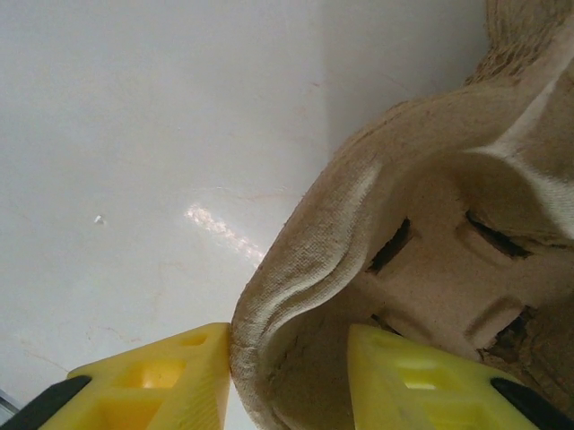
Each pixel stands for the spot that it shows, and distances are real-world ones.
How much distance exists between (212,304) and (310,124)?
0.104 meters

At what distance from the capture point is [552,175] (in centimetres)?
6.6

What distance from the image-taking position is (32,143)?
7.10 inches

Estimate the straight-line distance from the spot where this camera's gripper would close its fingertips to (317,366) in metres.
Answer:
0.015

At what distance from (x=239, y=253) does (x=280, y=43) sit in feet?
0.313

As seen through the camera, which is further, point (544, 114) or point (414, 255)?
point (414, 255)

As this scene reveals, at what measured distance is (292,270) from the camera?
0.249 feet

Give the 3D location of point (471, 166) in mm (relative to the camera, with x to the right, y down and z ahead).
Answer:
(44, -12, 83)

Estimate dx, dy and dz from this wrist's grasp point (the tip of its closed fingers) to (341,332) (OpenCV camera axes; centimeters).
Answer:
(1.7, 0.4, 2.0)

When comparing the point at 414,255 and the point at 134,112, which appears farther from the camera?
the point at 134,112

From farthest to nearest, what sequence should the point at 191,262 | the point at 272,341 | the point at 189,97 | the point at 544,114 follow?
the point at 191,262
the point at 189,97
the point at 272,341
the point at 544,114

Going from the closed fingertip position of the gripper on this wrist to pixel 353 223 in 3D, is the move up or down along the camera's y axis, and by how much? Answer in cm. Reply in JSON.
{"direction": "up", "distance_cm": 3.2}

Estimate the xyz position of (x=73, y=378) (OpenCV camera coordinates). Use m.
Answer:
(-0.038, 0.030, 0.063)

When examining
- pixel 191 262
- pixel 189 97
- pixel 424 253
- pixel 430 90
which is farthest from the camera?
pixel 191 262

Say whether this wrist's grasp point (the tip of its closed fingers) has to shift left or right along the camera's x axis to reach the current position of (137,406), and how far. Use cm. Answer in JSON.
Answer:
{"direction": "left", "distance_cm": 2.6}

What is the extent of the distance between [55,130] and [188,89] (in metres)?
0.077

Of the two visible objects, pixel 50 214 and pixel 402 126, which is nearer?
pixel 402 126

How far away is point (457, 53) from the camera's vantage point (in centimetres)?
13.0

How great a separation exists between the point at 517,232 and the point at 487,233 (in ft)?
0.044

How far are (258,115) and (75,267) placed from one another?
0.447 ft

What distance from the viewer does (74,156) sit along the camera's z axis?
0.581 ft

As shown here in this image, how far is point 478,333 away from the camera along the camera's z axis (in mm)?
112

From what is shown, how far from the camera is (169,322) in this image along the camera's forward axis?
19.3 centimetres

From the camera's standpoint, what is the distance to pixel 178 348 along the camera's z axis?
0.075 m

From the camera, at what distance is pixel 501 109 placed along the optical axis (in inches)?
2.40

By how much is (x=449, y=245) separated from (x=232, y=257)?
101 mm

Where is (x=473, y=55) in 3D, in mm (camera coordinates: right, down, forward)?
(70, -59, 129)
